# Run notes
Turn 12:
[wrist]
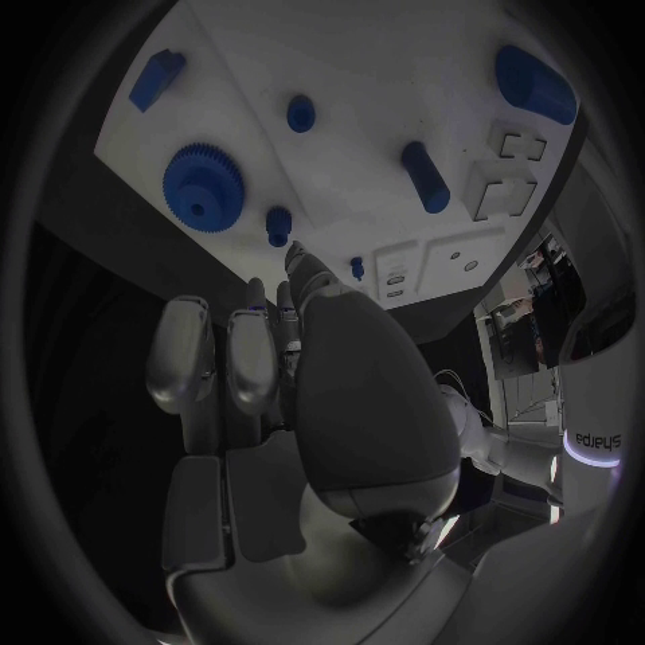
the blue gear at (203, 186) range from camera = 8.8 cm
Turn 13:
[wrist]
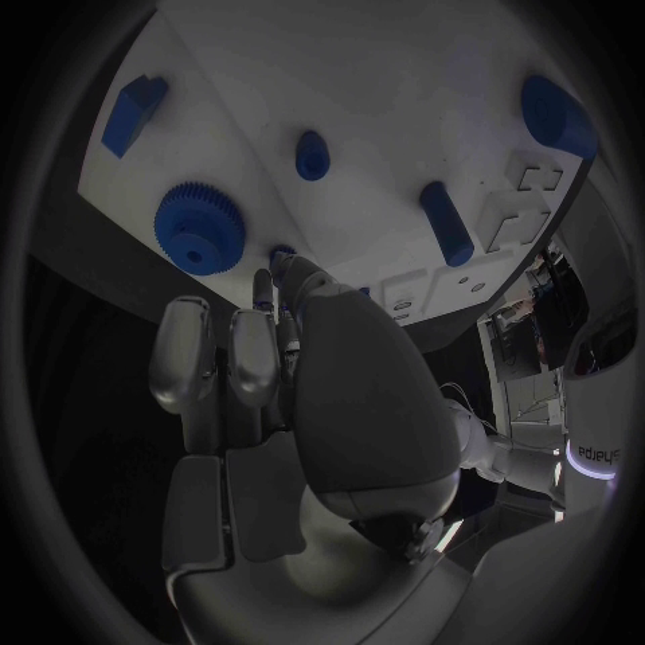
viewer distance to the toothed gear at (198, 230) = 8.3 cm
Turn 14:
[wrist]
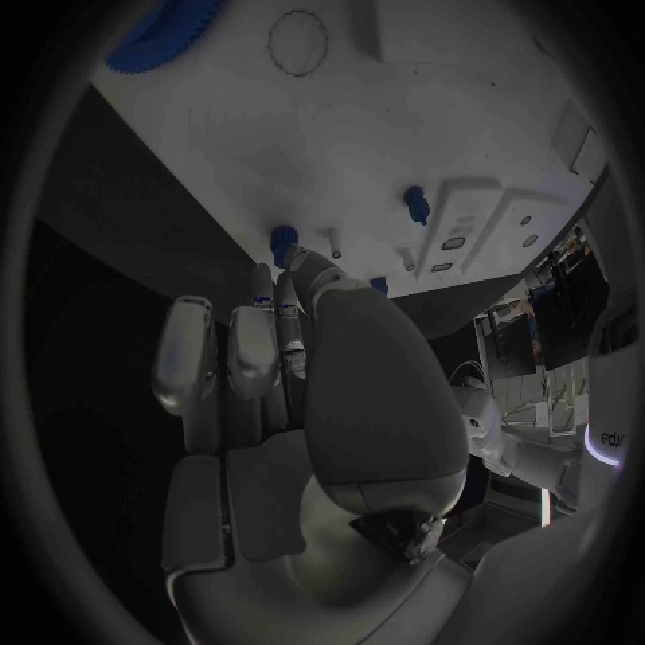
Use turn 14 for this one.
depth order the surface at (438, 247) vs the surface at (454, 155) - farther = the surface at (438, 247)
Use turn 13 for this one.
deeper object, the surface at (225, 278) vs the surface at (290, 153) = the surface at (225, 278)
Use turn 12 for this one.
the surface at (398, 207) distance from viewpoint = 14.2 cm
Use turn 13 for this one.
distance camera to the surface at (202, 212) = 8.1 cm
